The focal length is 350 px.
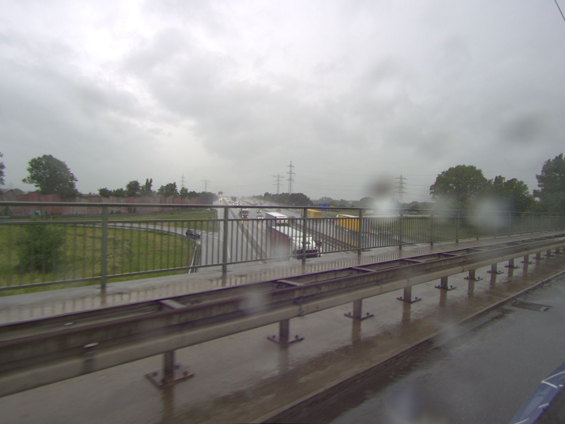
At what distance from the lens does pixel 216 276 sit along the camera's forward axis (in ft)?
118

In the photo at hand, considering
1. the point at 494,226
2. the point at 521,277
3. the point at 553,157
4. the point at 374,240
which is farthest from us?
the point at 553,157

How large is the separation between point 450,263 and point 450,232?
9414 millimetres

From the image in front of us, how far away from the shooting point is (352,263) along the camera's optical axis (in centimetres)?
831

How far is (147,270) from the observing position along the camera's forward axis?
37.9 m

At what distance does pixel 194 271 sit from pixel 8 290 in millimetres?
16396

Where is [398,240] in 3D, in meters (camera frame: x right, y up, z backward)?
(3.79, -0.91, -11.66)

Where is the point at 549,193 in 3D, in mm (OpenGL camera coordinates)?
(40899, 2815, -55084)

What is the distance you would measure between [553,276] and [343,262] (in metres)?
4.59

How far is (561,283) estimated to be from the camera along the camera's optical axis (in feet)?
24.7

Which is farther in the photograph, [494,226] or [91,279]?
[91,279]

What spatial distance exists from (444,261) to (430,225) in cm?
832

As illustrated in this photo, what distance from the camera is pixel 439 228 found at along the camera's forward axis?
13.7m

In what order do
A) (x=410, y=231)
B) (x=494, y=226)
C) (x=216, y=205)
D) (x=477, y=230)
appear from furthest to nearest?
1. (x=494, y=226)
2. (x=477, y=230)
3. (x=410, y=231)
4. (x=216, y=205)

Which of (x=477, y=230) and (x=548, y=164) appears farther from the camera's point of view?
(x=548, y=164)

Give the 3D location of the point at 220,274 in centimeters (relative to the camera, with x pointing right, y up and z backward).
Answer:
(-646, -626, -3648)

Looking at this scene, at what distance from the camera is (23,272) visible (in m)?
30.3

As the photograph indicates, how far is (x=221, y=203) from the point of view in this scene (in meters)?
6.89

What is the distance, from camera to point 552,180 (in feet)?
189

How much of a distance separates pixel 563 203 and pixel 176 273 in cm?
5541

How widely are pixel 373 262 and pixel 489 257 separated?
249cm

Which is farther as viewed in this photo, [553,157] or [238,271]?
[553,157]

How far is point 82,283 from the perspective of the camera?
1106 inches
